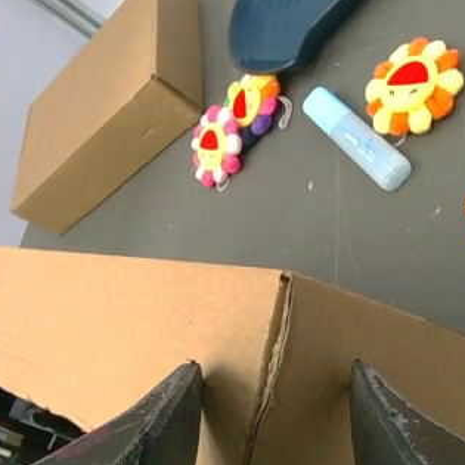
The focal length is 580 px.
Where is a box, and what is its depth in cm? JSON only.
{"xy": [130, 92], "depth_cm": 54.3}
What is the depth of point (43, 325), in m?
0.219
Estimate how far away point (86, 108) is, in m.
0.607
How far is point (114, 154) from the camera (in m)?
0.590
